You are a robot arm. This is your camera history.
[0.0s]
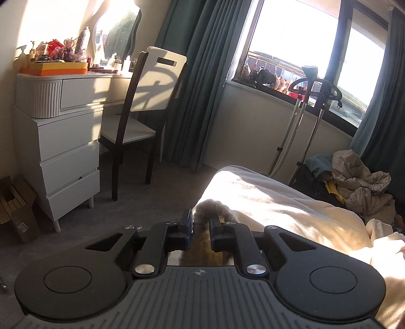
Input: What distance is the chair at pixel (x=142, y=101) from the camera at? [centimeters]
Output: around 87.2 centimeters
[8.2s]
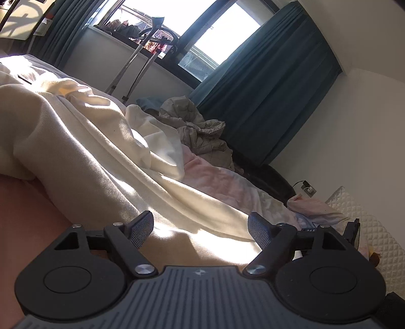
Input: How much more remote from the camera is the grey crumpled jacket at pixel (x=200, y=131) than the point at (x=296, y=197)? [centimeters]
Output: around 16.9 centimeters
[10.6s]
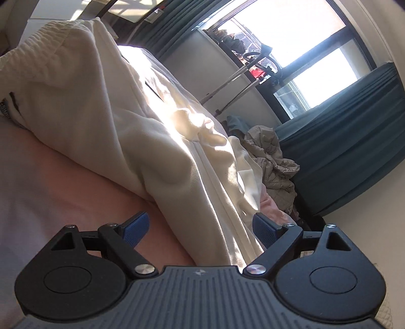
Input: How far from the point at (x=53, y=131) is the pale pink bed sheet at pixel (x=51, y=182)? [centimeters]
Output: around 5.4 centimeters
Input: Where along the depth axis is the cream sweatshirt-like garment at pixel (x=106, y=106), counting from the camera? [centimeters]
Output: around 17.2 centimeters
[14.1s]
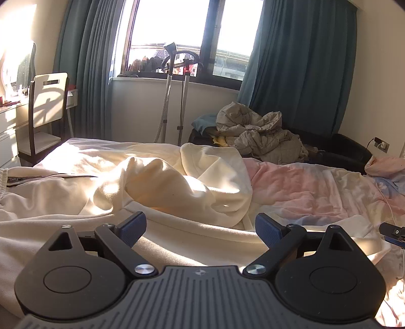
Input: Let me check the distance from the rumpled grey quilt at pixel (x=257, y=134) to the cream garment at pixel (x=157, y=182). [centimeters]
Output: around 103.4 centimeters
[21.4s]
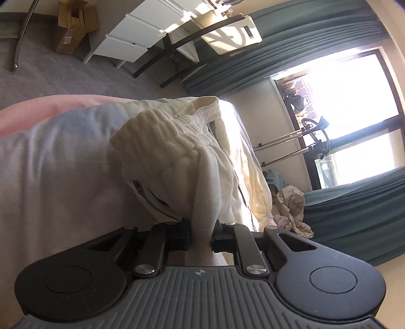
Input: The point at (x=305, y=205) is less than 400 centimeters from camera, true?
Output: yes
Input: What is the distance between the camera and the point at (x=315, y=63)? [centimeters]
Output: around 138.4 centimeters
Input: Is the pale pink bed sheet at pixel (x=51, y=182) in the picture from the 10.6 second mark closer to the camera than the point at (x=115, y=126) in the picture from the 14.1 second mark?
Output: yes
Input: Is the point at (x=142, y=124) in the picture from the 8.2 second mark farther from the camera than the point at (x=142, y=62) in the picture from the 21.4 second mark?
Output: no
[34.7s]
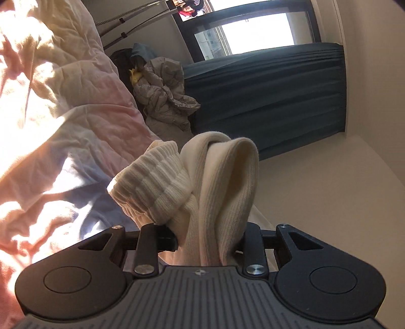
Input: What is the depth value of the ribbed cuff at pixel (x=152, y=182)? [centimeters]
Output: around 9.9 centimeters
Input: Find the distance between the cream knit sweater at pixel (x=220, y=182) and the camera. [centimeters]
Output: around 8.9 centimeters
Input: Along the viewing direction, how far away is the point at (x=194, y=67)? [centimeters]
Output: around 136.0 centimeters
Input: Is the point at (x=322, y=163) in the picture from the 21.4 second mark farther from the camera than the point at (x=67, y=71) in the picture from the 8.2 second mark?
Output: yes
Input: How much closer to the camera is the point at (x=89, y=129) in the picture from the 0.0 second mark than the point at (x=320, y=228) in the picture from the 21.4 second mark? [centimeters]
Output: 88.4 centimeters
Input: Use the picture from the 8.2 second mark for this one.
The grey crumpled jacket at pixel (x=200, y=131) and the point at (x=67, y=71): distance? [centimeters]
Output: around 130.2 centimeters
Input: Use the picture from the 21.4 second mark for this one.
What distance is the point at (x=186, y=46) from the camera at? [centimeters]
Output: around 116.7 centimeters
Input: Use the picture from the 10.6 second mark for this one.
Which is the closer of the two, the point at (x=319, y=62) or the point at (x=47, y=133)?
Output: the point at (x=47, y=133)
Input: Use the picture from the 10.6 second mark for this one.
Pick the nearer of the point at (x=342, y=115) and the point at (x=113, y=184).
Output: the point at (x=113, y=184)
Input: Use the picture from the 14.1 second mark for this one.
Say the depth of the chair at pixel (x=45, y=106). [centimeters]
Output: around 86.8 centimeters
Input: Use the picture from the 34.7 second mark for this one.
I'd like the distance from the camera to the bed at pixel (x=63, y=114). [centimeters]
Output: around 25.4 centimeters
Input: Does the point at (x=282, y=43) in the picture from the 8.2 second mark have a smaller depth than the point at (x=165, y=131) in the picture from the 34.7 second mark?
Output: no
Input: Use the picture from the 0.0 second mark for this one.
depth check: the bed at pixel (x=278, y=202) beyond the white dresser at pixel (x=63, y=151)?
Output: no
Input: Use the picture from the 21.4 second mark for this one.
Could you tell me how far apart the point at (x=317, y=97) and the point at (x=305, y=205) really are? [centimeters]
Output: around 109.6 centimeters
